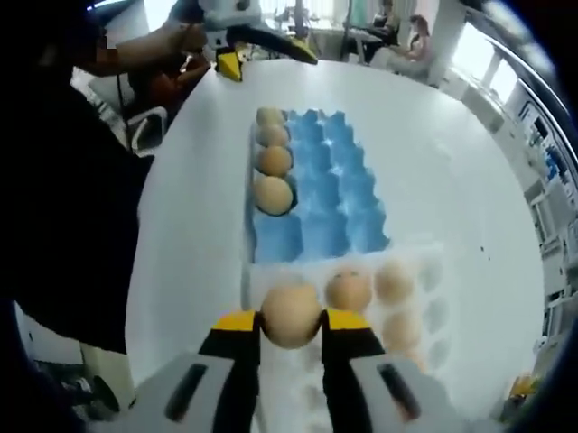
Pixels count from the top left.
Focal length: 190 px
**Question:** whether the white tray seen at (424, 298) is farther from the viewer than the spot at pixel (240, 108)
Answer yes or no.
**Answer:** no

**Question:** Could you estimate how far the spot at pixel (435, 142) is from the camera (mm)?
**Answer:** 308 millimeters

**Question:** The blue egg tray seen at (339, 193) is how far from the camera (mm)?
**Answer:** 204 millimeters

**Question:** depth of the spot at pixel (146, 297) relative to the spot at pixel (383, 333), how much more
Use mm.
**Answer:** 30 millimeters

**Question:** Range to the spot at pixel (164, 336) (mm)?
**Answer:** 156 millimeters

